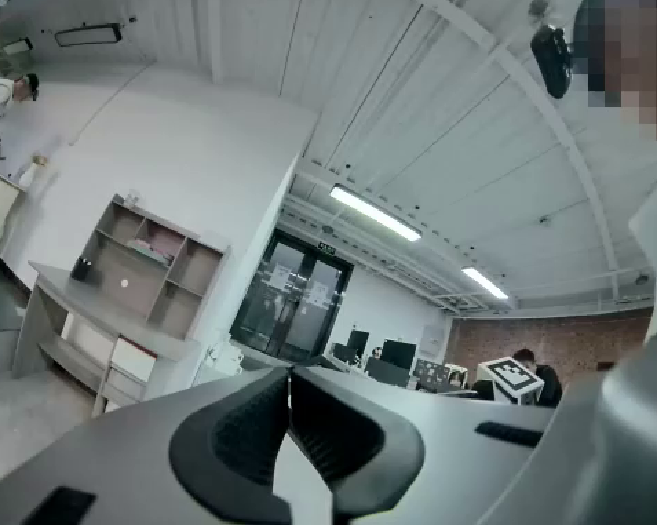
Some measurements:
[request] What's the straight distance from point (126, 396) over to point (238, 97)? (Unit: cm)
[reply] Roughly 234 centimeters
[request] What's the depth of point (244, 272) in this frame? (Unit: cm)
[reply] Roughly 162 centimeters
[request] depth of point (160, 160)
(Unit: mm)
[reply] Roughly 1134 millimeters
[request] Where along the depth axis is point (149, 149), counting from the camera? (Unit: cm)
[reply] Roughly 111 centimeters
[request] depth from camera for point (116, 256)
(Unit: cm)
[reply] Roughly 91 centimeters
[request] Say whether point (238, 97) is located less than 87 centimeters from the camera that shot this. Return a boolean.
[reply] False
